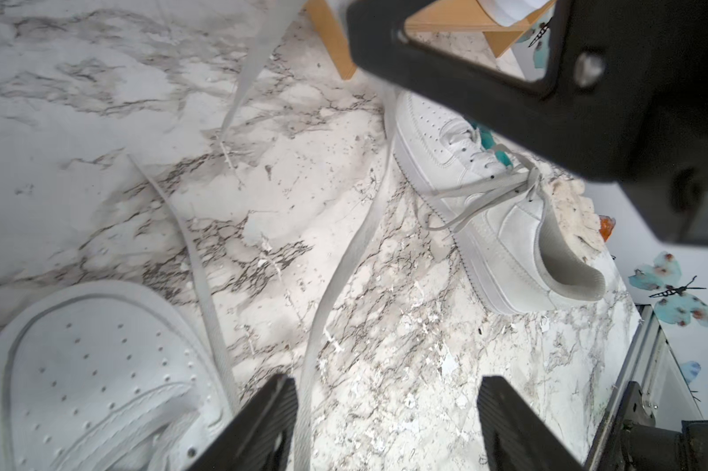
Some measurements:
[INFO] jaw tips to the white sneaker located at (525, 271) forward along the gripper's axis: 177 mm
[INFO] the shoe located at (100, 398) target offset from the fingertips: left by 125 mm, then down by 36 mm, then forward by 21 mm
[INFO] lateral correction for the white sneaker located at (525, 271): right
